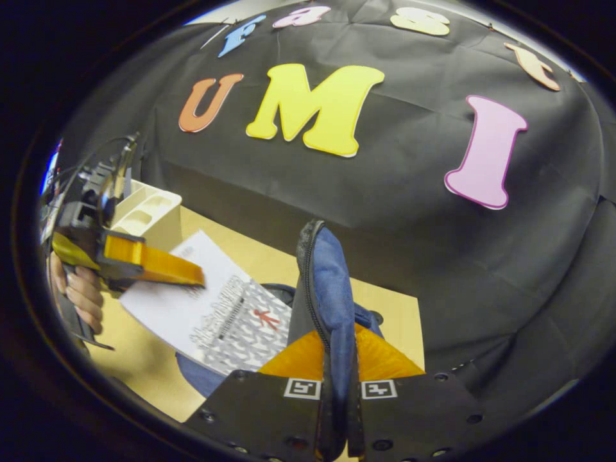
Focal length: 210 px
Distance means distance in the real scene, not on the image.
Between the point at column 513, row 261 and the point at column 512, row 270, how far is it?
3.0 cm
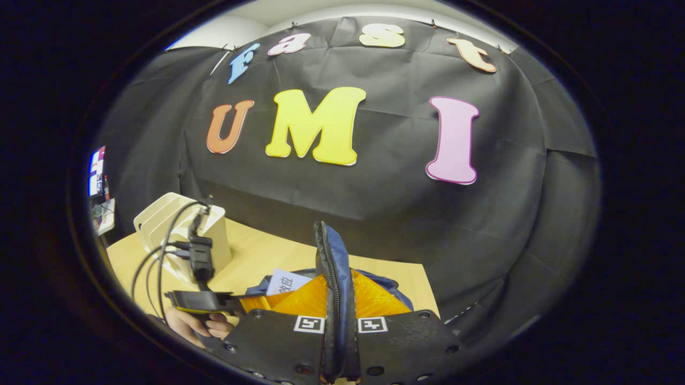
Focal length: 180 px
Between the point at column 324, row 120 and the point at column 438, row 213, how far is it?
50.9 cm
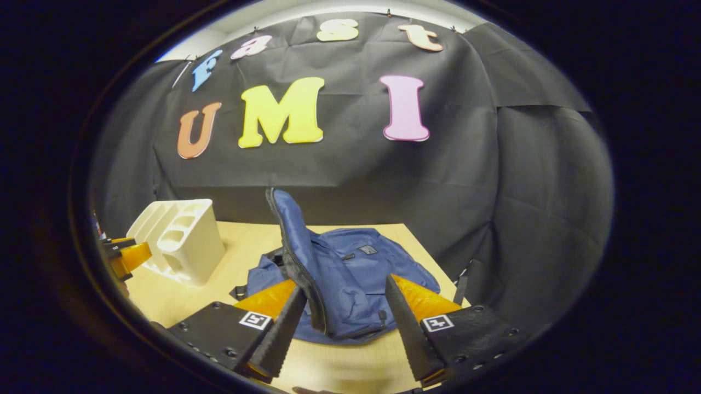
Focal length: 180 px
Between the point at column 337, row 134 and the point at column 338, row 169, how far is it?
14.0 cm
